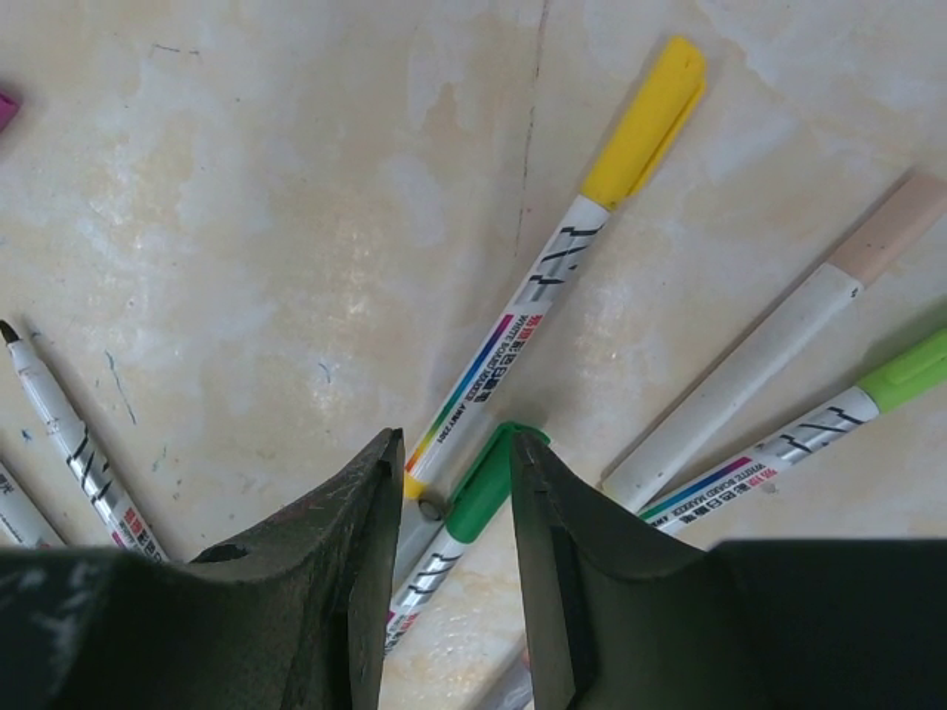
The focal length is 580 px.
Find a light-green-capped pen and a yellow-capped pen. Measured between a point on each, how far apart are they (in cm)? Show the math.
Light-green-capped pen: pixel (903, 370), depth ~ 15.6 cm
Yellow-capped pen: pixel (644, 119), depth ~ 14.2 cm
Difference across the image ~ 9.7 cm
Depth difference = 15.6 - 14.2 = 1.4 cm
Total distance = sqrt(difference across the image**2 + depth difference**2) = sqrt(9.7**2 + 1.4**2) = 9.8 cm
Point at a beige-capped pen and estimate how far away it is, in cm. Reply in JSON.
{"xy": [888, 225], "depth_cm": 14.9}
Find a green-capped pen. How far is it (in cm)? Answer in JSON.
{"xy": [481, 496], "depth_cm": 17.3}
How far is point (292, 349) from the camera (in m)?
0.173
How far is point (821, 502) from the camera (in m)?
0.178
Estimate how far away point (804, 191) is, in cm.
15.3
